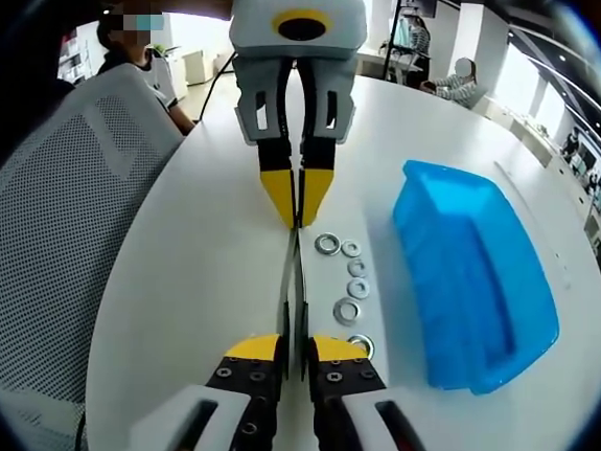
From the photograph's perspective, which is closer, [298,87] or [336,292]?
[336,292]

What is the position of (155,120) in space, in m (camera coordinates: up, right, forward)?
(0.144, -0.194, 0.226)

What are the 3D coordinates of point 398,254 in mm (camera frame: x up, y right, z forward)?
(-22, 78, 162)

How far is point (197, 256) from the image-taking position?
15.2 cm

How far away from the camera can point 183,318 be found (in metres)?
0.121

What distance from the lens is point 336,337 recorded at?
0.396 ft

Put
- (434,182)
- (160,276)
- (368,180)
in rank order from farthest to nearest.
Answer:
(368,180)
(434,182)
(160,276)

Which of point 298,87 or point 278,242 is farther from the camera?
point 298,87

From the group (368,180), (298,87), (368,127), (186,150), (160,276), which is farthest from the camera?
(298,87)

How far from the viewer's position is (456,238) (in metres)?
0.173

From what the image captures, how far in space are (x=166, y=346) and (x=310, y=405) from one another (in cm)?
9.6

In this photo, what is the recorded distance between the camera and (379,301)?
0.448ft

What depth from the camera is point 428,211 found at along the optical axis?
12.8 cm

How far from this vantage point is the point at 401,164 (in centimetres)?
24.5

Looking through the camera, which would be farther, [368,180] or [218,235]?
[368,180]

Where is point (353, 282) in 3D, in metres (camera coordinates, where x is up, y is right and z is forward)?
(-0.039, 0.037, 0.145)

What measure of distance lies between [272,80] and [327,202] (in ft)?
0.368

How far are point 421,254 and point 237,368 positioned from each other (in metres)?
0.131

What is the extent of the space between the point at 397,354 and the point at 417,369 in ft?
0.063

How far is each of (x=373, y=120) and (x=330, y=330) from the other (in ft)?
1.087

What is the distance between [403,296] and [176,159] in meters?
0.281

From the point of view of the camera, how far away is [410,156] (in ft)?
0.857

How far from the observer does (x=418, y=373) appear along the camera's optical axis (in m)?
0.103
